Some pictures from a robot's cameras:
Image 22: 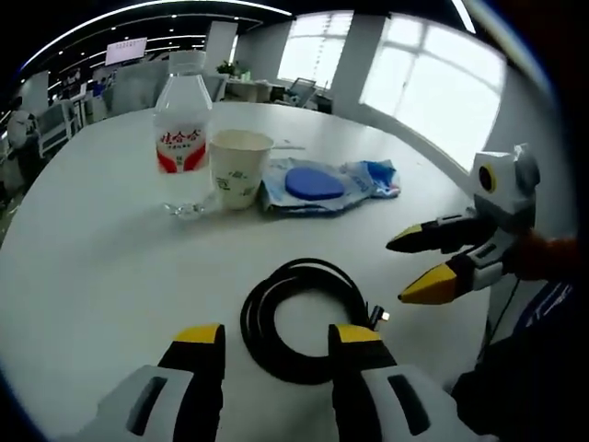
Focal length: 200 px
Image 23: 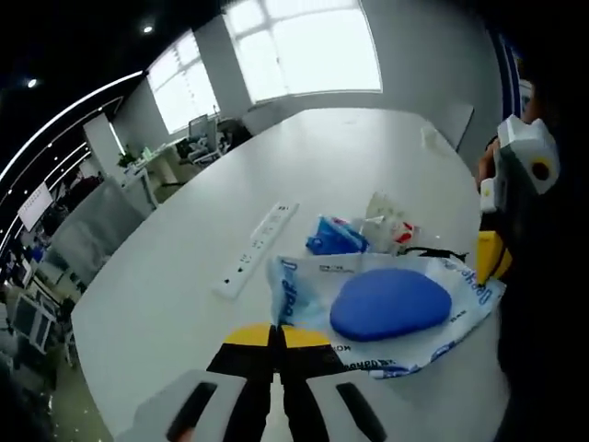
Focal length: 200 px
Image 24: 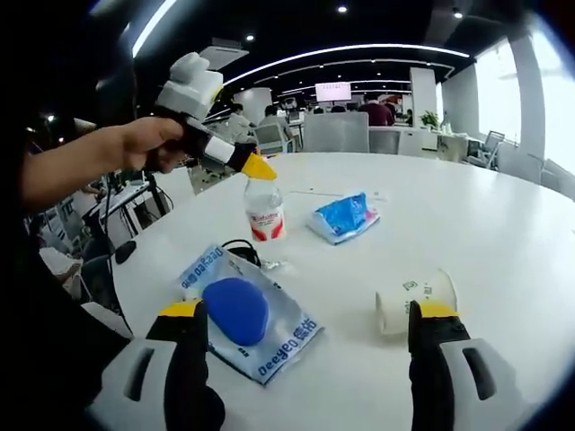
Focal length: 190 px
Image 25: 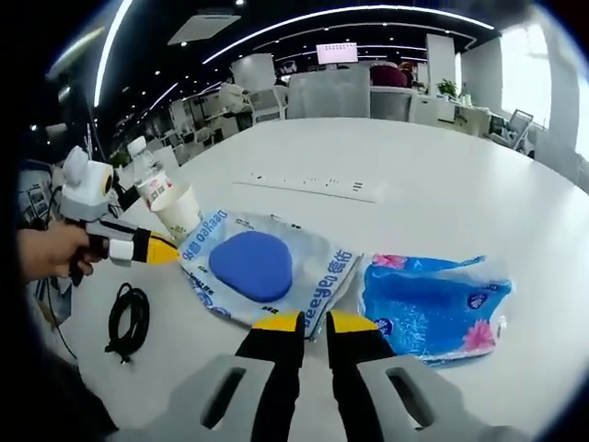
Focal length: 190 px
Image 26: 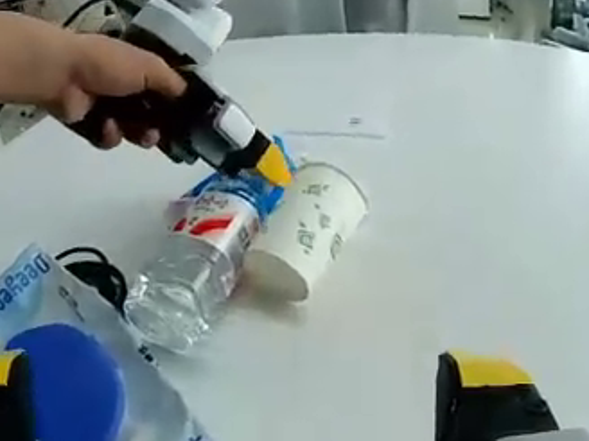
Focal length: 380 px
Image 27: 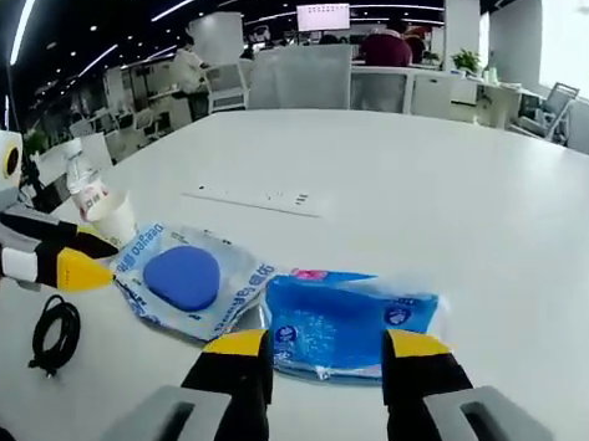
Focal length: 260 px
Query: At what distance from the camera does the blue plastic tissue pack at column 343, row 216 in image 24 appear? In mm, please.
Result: The blue plastic tissue pack at column 343, row 216 in image 24 sits about 390 millimeters away.
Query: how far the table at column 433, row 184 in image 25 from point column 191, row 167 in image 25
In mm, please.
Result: Best guess: 741 millimeters.
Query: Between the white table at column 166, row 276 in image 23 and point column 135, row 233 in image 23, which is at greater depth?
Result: That would be point column 135, row 233 in image 23.
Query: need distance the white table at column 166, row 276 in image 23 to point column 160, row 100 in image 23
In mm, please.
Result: 4151 millimeters or so.
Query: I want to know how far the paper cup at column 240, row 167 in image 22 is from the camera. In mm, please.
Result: Looks like 192 millimeters.
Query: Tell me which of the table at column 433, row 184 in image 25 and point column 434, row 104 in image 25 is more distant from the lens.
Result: Point column 434, row 104 in image 25 is deeper.
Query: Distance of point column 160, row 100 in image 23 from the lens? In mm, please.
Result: It's about 2614 millimeters away.
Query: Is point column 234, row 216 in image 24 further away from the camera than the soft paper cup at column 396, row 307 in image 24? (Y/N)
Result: Y
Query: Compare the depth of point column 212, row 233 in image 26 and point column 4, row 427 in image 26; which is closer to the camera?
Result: Point column 4, row 427 in image 26, by the look of it.
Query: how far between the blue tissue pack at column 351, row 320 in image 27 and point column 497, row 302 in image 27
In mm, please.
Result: They're about 160 millimeters apart.
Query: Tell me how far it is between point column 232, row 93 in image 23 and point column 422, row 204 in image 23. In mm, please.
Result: Close to 2741 millimeters.
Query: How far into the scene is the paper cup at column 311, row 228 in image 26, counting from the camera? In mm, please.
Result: About 250 millimeters.
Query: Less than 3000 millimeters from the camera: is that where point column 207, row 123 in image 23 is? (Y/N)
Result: Y
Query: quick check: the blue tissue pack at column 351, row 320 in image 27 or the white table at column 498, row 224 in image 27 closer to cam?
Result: Looks like the blue tissue pack.
